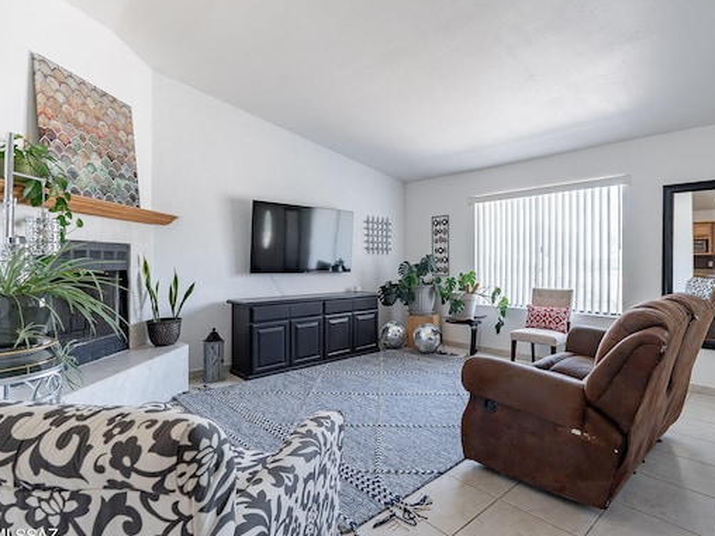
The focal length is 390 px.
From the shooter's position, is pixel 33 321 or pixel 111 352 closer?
pixel 33 321

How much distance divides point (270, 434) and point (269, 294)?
6.98ft

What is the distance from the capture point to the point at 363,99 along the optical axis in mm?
3614

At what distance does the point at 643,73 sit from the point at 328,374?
368 centimetres

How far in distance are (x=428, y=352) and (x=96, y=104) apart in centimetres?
411

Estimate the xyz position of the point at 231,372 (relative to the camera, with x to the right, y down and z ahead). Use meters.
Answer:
(-1.29, 1.08, 4.14)

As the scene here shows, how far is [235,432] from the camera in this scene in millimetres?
2690

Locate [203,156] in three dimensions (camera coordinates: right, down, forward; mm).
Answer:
(-1553, -1135, 4049)

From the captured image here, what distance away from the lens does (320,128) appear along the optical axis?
4.46m

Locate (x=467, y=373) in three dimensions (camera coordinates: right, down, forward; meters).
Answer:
(0.62, 0.58, 2.10)

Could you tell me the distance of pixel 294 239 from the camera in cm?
456

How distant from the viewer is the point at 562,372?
93.6 inches

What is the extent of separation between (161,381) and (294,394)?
106cm

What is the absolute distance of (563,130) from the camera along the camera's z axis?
3.60 meters

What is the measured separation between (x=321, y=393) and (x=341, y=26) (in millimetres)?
2894

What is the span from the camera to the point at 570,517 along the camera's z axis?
173 cm

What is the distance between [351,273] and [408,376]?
184cm

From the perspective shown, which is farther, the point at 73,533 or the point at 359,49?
the point at 359,49

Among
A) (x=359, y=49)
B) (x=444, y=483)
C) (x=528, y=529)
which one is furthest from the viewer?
(x=359, y=49)

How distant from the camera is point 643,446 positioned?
74.1 inches

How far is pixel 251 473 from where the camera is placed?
116 centimetres

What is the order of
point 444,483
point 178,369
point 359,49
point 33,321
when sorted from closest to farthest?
point 33,321 → point 444,483 → point 359,49 → point 178,369

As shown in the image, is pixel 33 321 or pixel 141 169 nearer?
pixel 33 321
